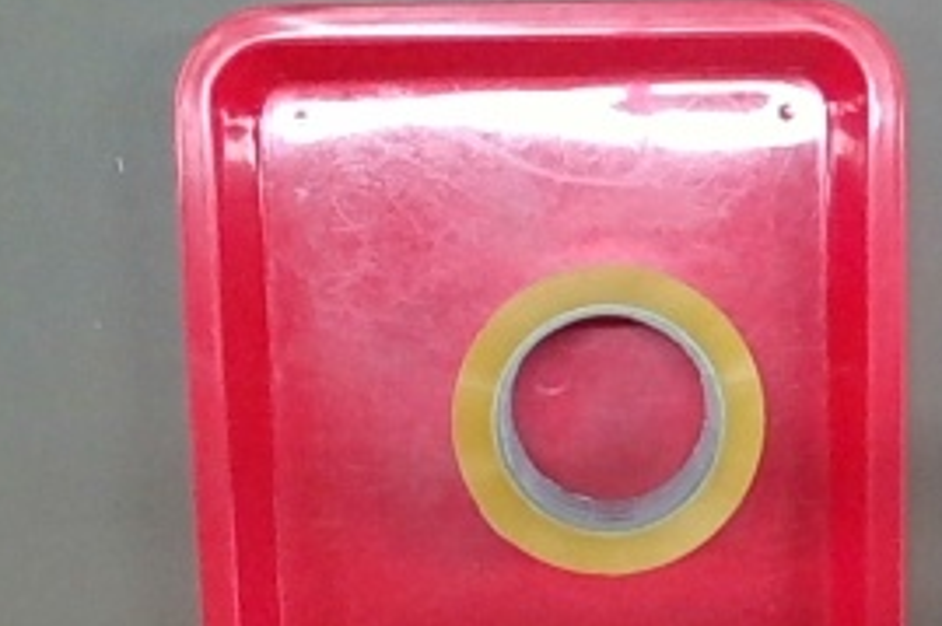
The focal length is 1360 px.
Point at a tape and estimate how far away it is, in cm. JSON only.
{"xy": [579, 533], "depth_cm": 48.4}
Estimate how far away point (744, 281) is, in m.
0.528
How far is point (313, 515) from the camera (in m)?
0.533
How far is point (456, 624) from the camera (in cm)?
54.0
